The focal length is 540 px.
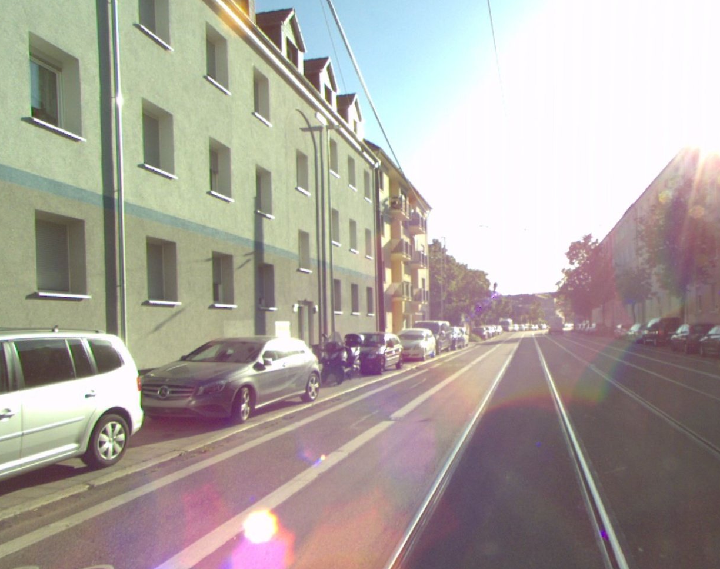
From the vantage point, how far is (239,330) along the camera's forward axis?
16.5 metres

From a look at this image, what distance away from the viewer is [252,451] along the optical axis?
8111mm

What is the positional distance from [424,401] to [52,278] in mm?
7608

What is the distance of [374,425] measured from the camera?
9.35 metres

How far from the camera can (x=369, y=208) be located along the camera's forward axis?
29.5 m

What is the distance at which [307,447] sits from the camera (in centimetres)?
801

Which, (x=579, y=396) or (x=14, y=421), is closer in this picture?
(x=14, y=421)

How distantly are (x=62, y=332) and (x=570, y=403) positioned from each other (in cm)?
978

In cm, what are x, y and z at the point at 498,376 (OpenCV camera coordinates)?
(457, 295, 1651)

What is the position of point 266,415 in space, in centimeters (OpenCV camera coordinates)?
(-172, 264, 1106)

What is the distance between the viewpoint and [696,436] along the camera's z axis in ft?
22.0

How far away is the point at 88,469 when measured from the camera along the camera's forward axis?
6568 mm

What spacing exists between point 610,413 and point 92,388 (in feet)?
25.9

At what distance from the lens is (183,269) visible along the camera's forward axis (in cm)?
1432

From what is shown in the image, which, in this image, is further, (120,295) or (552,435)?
(120,295)

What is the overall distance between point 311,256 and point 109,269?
10343 mm

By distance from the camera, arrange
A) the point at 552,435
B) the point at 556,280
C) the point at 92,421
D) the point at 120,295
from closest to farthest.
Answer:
1. the point at 92,421
2. the point at 552,435
3. the point at 120,295
4. the point at 556,280

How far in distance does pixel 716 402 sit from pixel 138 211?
42.2 feet

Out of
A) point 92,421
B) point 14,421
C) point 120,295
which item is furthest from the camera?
point 120,295

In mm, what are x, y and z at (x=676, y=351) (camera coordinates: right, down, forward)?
(16837, 3470, 25550)

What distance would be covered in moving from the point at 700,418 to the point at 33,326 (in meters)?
11.6

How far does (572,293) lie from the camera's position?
7463 cm

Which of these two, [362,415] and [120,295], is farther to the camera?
[120,295]
